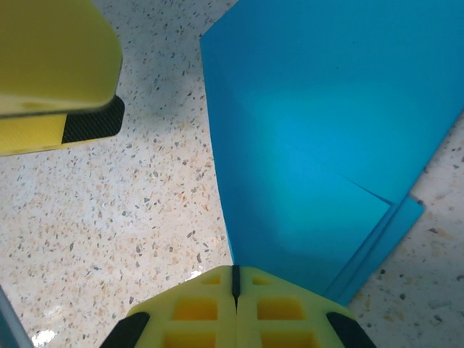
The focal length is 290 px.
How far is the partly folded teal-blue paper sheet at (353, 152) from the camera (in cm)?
11.3
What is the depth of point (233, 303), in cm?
6.6
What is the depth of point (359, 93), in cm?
10.2
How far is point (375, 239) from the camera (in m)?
0.092
